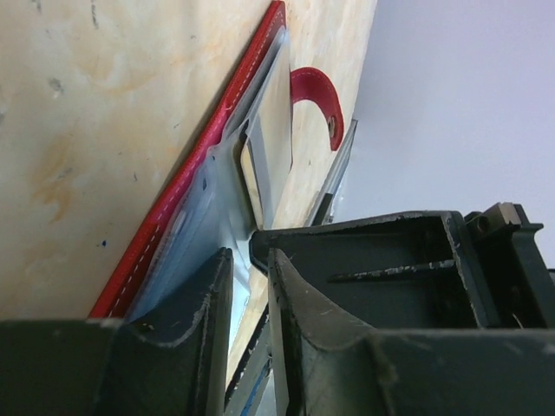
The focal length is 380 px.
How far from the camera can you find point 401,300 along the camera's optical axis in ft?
0.510

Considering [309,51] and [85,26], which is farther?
[309,51]

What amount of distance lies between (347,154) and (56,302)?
59.8 centimetres

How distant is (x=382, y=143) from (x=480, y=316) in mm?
559

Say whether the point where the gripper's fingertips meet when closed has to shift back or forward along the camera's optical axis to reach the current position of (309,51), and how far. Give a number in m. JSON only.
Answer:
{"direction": "forward", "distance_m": 0.068}

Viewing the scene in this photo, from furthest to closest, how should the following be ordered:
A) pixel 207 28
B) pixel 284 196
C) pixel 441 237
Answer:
pixel 284 196, pixel 441 237, pixel 207 28

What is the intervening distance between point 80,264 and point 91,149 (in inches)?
0.98

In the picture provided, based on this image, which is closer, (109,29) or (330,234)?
(109,29)

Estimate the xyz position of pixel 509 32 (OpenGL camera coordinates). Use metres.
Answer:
(0.310, 0.236, -0.525)

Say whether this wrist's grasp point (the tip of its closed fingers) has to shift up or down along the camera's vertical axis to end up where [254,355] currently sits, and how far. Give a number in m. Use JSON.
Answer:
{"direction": "down", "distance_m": 0.096}

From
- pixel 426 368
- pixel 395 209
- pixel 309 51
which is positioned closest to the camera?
pixel 426 368

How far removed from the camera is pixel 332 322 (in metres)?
0.078

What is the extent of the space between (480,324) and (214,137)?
115 mm

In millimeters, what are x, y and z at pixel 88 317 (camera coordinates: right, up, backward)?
(-44, -25, -83)

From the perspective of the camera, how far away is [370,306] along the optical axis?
0.497 ft

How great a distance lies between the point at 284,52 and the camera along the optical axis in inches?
5.87

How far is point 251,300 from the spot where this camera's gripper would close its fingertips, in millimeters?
103

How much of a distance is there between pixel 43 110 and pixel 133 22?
0.091 ft

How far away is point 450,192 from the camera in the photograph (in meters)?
0.680

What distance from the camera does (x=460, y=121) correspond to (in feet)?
1.998

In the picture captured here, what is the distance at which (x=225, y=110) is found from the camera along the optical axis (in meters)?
0.116

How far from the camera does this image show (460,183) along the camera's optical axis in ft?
2.181

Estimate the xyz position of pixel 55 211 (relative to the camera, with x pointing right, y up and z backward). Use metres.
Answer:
(-0.041, -0.001, -0.066)

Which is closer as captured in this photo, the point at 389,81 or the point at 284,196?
the point at 284,196

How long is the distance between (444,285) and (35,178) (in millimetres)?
149

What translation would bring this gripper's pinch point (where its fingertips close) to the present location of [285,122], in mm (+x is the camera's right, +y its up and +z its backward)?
(15, 59, -26)

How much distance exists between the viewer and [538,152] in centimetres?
59.7
